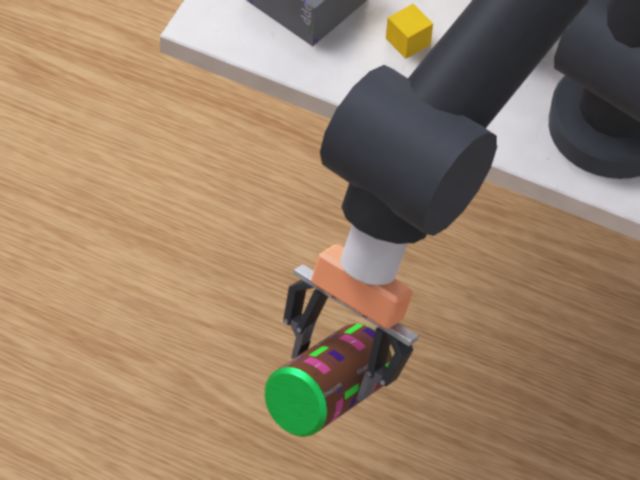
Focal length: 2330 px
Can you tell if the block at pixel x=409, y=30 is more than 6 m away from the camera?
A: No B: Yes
A
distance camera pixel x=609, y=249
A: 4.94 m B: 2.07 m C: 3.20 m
C
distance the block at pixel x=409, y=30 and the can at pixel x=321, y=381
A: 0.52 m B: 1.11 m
A
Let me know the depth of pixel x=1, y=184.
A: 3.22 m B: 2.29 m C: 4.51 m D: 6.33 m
A
